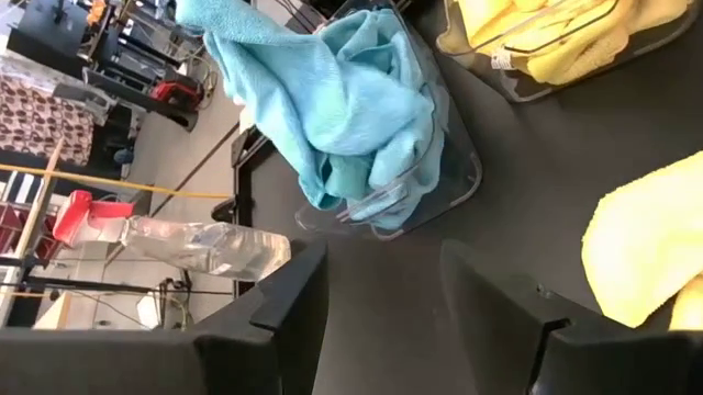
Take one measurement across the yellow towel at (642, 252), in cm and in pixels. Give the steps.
Real span ≈ 9.3 cm
Edges: (642, 179), (642, 322)
Apparent span = 322 − 179 = 143 px
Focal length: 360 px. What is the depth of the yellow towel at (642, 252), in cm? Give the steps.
Depth = focal length × real span ÷ apparent span = 360 × 9.3 ÷ 143 = 23.4 cm
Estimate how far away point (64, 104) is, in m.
4.350
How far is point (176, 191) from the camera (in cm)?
347.1
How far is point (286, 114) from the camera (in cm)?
29.4
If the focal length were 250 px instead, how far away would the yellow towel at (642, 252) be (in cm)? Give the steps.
Depth = focal length × real span ÷ apparent span = 250 × 9.3 ÷ 143 = 16.3 cm
